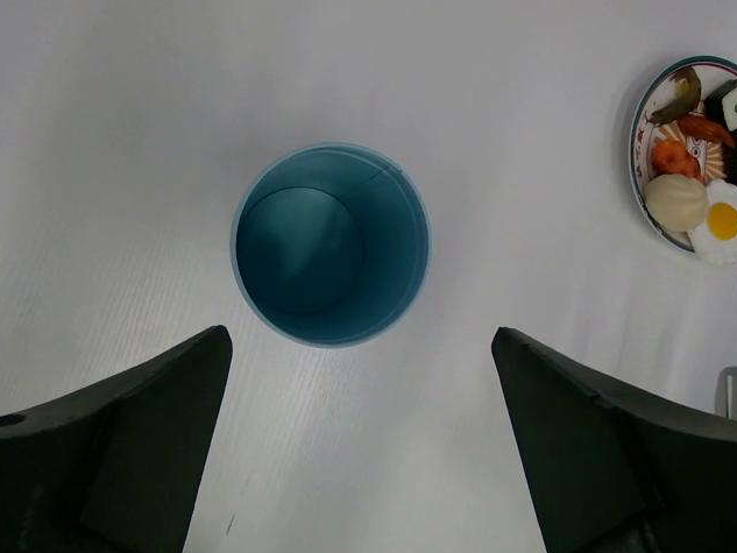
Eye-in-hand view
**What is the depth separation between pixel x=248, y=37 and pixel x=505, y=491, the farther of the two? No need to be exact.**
8 cm

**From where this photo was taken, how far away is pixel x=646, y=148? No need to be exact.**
46 cm

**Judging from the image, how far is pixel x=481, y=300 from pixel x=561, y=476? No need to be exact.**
33 cm

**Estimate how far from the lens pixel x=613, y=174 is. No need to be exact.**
46 cm

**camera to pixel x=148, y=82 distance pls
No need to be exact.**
34 cm

